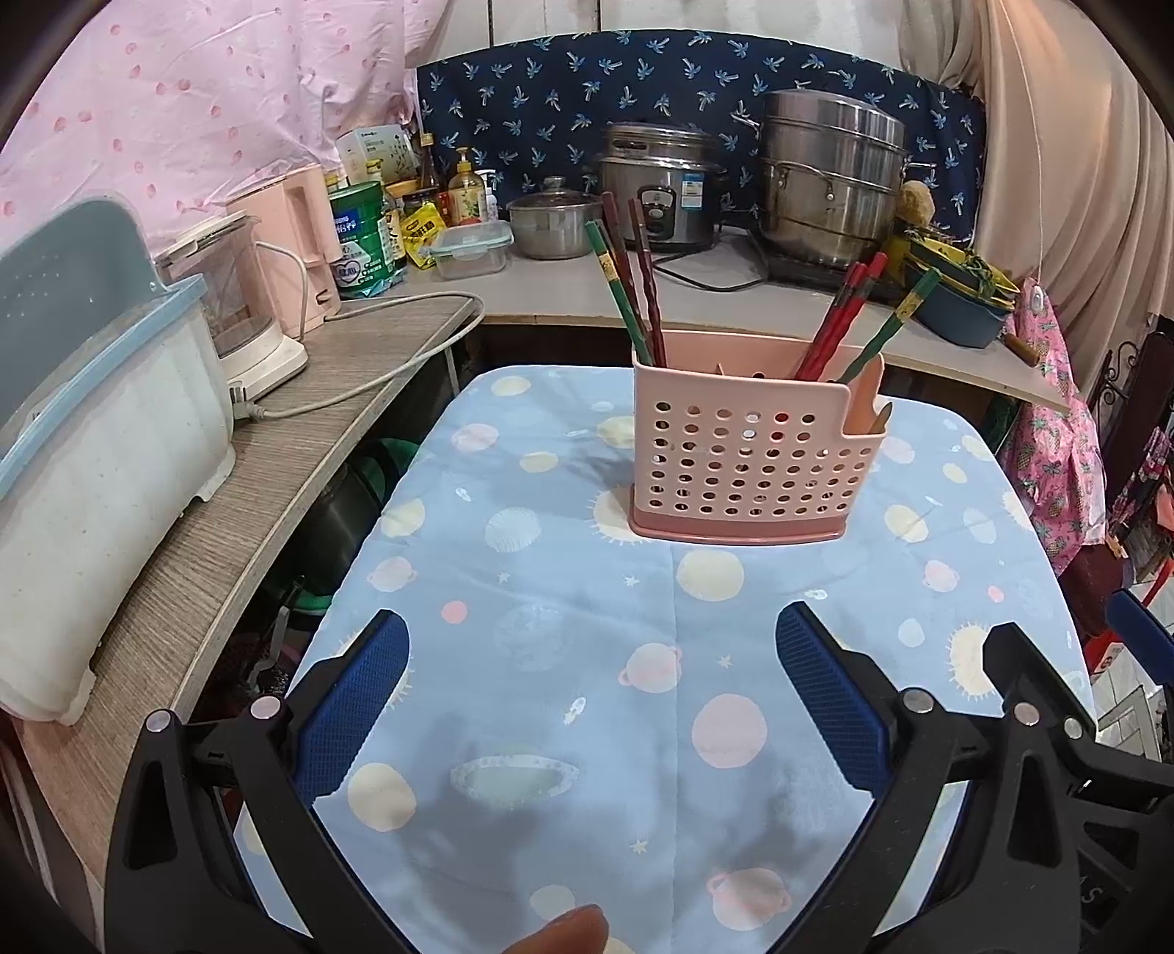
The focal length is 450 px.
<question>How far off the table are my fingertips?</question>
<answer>164 millimeters</answer>
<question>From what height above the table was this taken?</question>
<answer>279 millimeters</answer>
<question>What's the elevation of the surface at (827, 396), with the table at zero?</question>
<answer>138 millimeters</answer>
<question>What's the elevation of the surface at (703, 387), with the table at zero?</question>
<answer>137 millimeters</answer>
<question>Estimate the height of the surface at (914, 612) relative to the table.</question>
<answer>0 millimeters</answer>
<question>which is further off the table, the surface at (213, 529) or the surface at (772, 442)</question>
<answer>The surface at (772, 442)</answer>
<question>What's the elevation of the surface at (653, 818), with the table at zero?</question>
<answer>0 millimeters</answer>
